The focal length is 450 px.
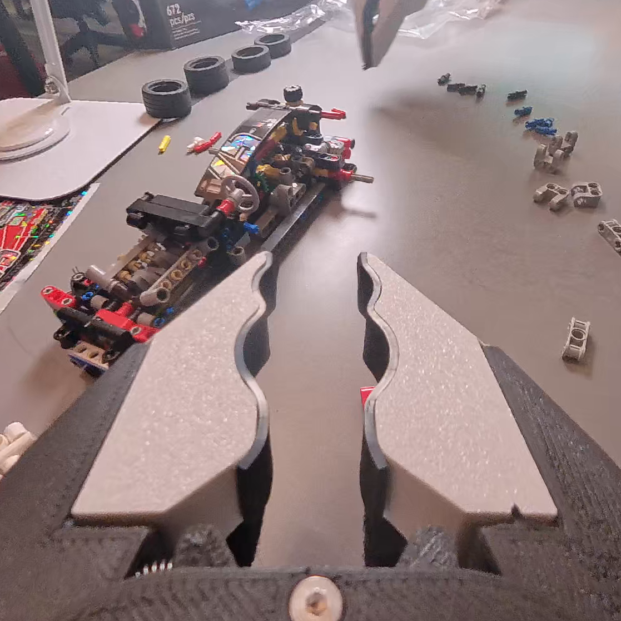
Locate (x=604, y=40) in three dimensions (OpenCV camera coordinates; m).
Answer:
(0.305, -0.278, 0.448)

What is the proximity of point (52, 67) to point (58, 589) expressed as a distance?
518 millimetres

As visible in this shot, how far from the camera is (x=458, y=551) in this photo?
0.066 metres

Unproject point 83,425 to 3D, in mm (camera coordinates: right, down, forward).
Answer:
(-39, 19, 78)

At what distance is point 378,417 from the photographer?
0.258ft

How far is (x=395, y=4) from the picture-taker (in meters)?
0.349

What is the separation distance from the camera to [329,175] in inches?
11.94

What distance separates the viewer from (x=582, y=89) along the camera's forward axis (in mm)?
382

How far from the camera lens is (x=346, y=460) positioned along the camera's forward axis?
0.187m

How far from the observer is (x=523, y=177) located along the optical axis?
1.002ft

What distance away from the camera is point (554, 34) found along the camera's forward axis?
472 mm

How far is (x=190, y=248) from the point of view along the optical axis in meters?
0.235

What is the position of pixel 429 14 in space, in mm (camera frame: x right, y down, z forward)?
(144, -353, 523)
